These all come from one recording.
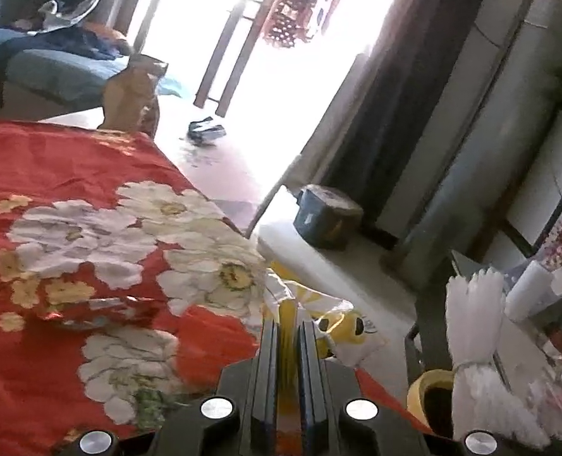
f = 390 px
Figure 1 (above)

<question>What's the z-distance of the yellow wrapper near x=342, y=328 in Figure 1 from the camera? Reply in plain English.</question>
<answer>The camera's distance to the yellow wrapper near x=342, y=328 in Figure 1 comes out to 14.6cm.</answer>
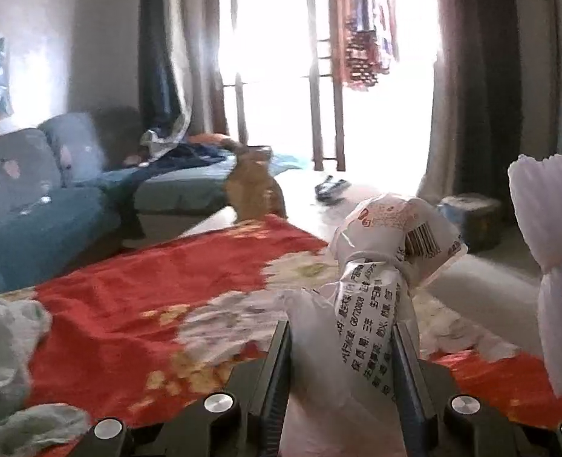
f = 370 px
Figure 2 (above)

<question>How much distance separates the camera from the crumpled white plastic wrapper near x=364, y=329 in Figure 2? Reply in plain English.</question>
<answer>Along the camera's viewing axis, the crumpled white plastic wrapper near x=364, y=329 in Figure 2 is 10.8cm out.</answer>
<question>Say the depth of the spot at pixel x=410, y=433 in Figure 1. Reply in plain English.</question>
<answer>In camera coordinates, the spot at pixel x=410, y=433 in Figure 1 has a depth of 6.7cm.</answer>
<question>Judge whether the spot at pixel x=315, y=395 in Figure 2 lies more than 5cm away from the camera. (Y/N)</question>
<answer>Y.</answer>
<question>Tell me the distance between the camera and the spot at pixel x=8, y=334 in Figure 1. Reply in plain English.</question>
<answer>The estimated depth of the spot at pixel x=8, y=334 in Figure 1 from the camera is 22.9cm.</answer>
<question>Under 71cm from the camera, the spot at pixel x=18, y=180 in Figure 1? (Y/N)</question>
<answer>Y.</answer>
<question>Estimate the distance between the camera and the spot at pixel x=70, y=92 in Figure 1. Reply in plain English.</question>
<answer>The spot at pixel x=70, y=92 in Figure 1 has a depth from the camera of 145.5cm.</answer>
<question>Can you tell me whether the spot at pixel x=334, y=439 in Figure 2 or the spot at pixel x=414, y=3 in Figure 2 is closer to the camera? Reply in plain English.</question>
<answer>In the depth comparison of the spot at pixel x=334, y=439 in Figure 2 and the spot at pixel x=414, y=3 in Figure 2, the closer one is the spot at pixel x=334, y=439 in Figure 2.</answer>
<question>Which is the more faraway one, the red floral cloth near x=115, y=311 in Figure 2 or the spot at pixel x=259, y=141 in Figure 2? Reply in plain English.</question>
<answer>When the red floral cloth near x=115, y=311 in Figure 2 and the spot at pixel x=259, y=141 in Figure 2 are compared by camera distance, the farther is the spot at pixel x=259, y=141 in Figure 2.</answer>
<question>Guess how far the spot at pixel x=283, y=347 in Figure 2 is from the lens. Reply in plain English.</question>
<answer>The camera depth at the spot at pixel x=283, y=347 in Figure 2 is 10.3cm.</answer>
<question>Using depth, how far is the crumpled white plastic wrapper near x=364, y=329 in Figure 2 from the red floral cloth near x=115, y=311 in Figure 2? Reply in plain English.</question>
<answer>The red floral cloth near x=115, y=311 in Figure 2 lies at a distance from the crumpled white plastic wrapper near x=364, y=329 in Figure 2 of about 46.1cm.</answer>
